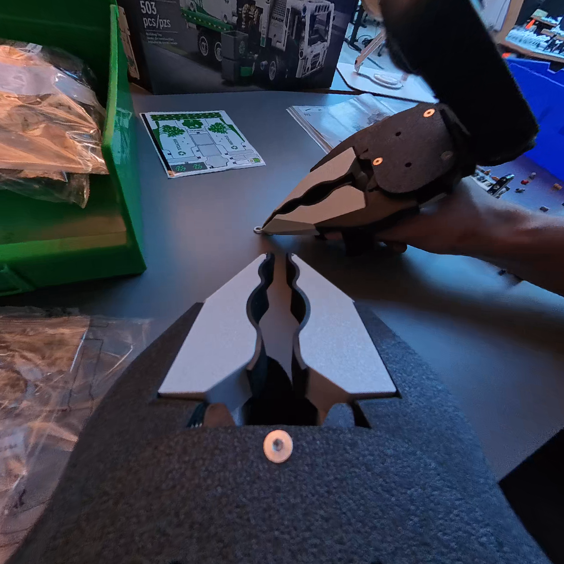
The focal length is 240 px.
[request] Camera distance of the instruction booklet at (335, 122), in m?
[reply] 0.402 meters.
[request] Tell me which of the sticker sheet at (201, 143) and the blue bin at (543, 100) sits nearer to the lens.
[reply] The sticker sheet.
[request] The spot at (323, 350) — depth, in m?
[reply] 0.076 meters.
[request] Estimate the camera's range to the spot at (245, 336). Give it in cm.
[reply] 8.1 centimeters.
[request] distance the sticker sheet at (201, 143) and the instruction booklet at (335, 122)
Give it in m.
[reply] 0.237 meters.
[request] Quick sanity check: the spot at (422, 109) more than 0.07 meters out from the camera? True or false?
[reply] True.
